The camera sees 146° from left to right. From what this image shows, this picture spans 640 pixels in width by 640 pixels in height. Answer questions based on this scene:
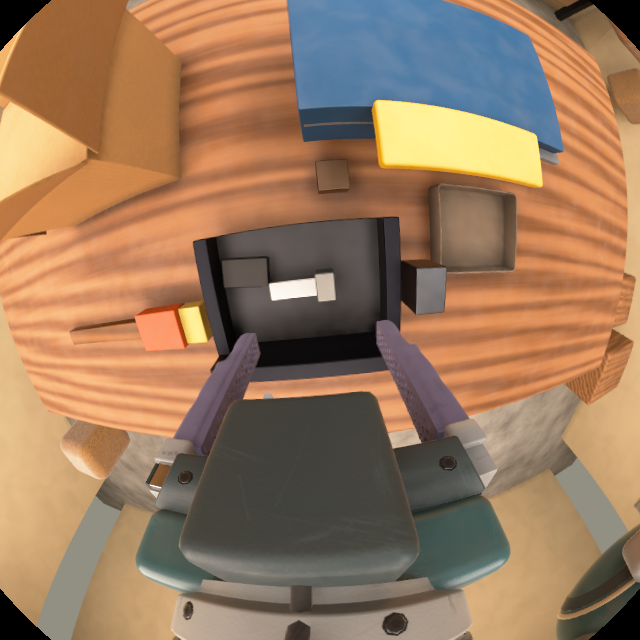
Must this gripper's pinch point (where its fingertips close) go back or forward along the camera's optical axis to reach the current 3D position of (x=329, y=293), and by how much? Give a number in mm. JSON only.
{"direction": "forward", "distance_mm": 101}

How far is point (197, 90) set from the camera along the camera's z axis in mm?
225

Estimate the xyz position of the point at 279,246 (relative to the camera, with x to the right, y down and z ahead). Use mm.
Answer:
(-46, -84, 277)

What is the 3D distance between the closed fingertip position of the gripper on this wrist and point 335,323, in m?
0.15

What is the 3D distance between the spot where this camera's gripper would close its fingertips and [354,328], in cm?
15.4

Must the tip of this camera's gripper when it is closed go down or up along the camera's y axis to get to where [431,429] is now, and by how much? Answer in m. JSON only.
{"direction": "down", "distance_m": 0.026}

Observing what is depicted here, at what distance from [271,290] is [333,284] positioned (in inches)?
2.71

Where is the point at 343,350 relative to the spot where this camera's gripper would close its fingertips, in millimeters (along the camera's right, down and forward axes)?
(28, 22, 109)

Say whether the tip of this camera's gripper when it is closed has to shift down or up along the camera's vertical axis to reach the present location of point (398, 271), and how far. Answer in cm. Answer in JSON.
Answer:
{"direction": "up", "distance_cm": 6.4}

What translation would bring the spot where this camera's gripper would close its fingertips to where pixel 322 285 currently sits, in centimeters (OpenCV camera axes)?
(0.5, -4.9, 9.8)

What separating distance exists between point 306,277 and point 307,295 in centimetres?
2.0

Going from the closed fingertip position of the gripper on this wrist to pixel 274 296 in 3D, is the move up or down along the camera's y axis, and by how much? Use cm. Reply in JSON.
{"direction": "up", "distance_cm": 3.8}

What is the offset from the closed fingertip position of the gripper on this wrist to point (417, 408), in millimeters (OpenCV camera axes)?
(41, 23, -78)

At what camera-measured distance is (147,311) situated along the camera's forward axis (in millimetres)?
320

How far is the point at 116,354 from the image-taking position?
1.246 feet

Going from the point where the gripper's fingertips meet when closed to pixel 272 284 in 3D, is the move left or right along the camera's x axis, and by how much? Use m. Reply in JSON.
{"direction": "left", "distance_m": 0.050}

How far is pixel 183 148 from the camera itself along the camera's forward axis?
26.0cm

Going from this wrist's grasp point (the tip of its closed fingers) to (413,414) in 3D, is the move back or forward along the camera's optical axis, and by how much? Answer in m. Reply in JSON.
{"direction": "back", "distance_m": 0.072}

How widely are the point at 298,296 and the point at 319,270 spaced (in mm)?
37

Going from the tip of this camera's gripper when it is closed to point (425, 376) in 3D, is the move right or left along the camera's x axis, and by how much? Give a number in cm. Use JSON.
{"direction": "right", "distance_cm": 4.8}
